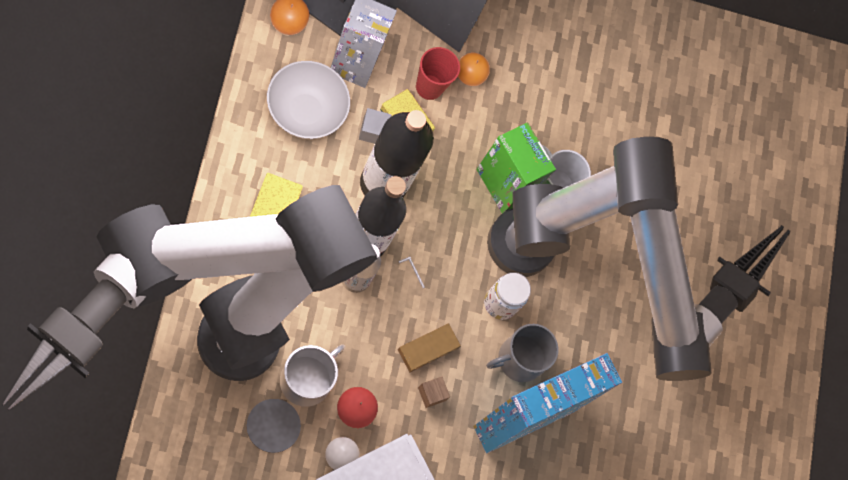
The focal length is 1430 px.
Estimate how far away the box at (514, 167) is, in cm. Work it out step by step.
Physical span ≈ 9.6 cm
Edge pixels: (497, 138), (525, 185)
Span in pixels = √((525 − 497)² + (185 − 138)²) = 55 px
Depth = focal length × physical span ÷ span in pixels = 1430 × 9.6 ÷ 55 = 249.6 cm
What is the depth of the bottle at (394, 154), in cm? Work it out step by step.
Physical span ≈ 8.6 cm
Edge pixels: (374, 145), (421, 166)
Span in pixels = √((421 − 374)² + (166 − 145)²) = 51 px
Depth = focal length × physical span ÷ span in pixels = 1430 × 8.6 ÷ 51 = 241.1 cm
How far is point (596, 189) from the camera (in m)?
2.291
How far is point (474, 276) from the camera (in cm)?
254.9
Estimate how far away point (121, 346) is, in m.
3.189
